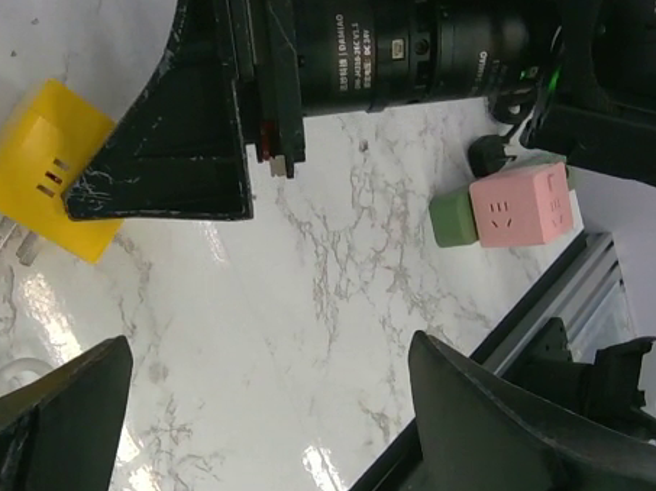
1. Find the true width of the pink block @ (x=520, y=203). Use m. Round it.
I'd put it at 0.08 metres.
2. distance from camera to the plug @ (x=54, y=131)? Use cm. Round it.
Depth: 23 centimetres.
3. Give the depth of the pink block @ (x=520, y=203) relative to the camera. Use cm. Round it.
The pink block @ (x=520, y=203) sits about 46 centimetres away.
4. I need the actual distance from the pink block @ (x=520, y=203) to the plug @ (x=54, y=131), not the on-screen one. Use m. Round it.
I get 0.37 metres.
